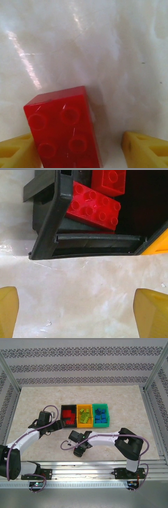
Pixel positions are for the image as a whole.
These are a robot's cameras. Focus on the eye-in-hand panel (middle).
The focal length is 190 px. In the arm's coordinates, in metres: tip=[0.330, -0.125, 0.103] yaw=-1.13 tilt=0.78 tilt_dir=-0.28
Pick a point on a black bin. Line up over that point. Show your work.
Black bin: pixel (47, 220)
Spot straight below the gripper: (22, 275)
Offset right in the image ≈ -0.006 m (measured parallel to the ground, though from here the point appears right of the landing spot)
Offset up in the image ≈ 0.041 m
Image right, in the arm's axes = (cos(yaw), sin(yaw)) = (cos(-1.13), sin(-1.13)) = (0.427, -0.904)
Image up, in the arm's axes = (-sin(yaw), cos(yaw)) = (0.904, 0.427)
Move = offset right × image right + offset up × image up = -0.006 × (0.427, -0.904) + 0.041 × (0.904, 0.427) = (0.035, 0.023) m
Goal = tip + move = (0.330, -0.125) + (0.035, 0.023) = (0.365, -0.102) m
Length of the move = √(0.035² + 0.023²) = 0.042 m
Lined up already (within 0.02 m)? 0.042 ≥ 0.02, so no
